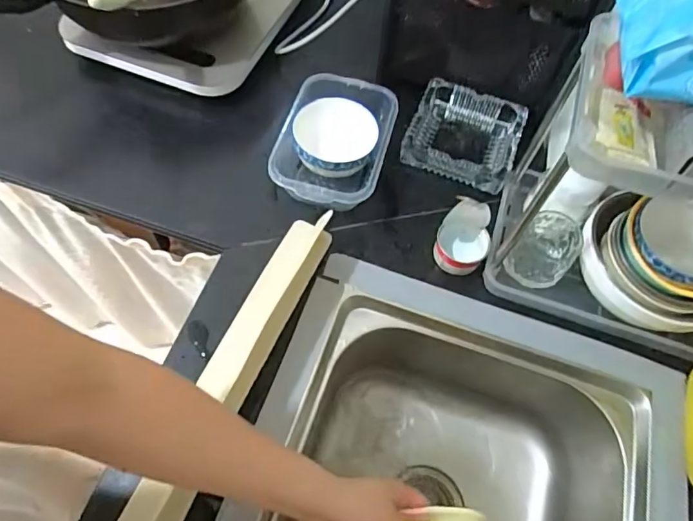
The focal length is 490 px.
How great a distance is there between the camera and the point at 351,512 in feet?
1.367

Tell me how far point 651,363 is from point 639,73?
0.346 m

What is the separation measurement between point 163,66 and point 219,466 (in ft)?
1.841

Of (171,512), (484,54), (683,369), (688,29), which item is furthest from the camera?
(484,54)

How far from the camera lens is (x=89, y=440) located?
33.5 cm

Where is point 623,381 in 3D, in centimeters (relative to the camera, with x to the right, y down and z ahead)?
(31.2, 13.6, 55.3)

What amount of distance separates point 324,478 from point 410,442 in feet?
1.120

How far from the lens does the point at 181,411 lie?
35.5 cm

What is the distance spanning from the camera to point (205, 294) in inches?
22.88

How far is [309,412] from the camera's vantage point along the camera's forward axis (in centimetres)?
54.3

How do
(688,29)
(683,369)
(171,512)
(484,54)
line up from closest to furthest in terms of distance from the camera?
(688,29) → (171,512) → (683,369) → (484,54)

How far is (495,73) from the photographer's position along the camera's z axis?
67.5cm

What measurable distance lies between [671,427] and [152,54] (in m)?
0.805

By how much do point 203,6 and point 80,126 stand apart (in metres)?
0.288

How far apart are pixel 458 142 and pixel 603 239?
0.791ft

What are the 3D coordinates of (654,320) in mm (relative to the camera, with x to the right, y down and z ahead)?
(343, 67, 547)

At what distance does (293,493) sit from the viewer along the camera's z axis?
397 millimetres

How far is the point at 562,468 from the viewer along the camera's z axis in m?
0.630

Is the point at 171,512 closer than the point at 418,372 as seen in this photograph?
Yes

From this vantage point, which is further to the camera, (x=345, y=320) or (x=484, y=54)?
(x=484, y=54)

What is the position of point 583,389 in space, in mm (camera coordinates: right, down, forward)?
(274, 148, 567)

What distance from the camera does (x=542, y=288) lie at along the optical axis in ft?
1.958

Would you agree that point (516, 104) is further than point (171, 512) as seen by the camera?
Yes
